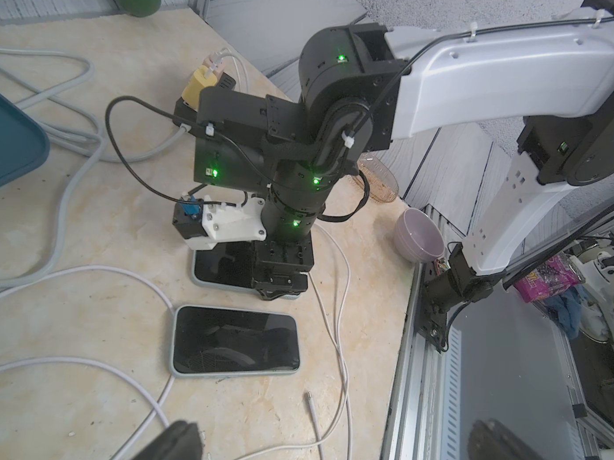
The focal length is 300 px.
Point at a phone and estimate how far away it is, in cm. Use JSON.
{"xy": [226, 342], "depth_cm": 33.4}
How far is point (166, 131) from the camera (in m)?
0.433
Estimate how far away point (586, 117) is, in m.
0.260
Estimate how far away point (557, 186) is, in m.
0.331
